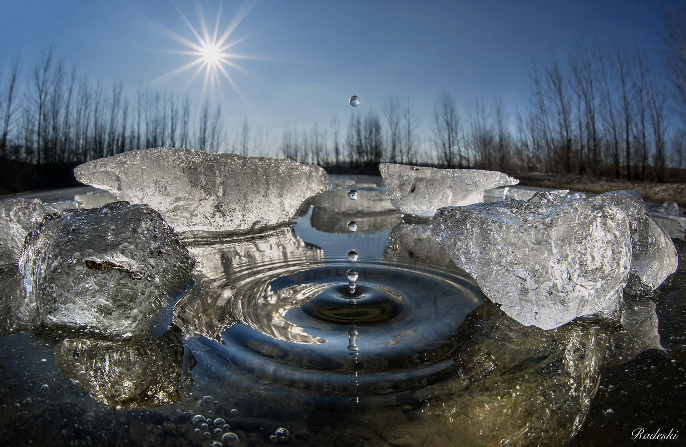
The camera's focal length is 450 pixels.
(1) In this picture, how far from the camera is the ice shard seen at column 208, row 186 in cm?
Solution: 33.5
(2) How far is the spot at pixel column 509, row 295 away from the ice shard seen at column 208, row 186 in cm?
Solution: 23.1
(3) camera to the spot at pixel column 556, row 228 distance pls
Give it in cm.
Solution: 18.3
